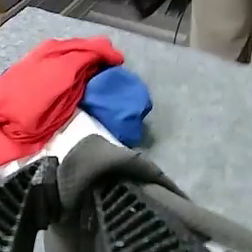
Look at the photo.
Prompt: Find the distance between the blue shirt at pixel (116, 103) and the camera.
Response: about 512 millimetres

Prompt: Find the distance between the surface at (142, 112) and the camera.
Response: about 507 millimetres

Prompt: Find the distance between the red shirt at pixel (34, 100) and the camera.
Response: about 521 millimetres

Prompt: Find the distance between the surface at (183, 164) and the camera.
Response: about 503 millimetres

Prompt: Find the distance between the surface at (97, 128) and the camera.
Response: about 515 millimetres

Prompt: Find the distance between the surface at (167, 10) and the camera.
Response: about 1911 millimetres

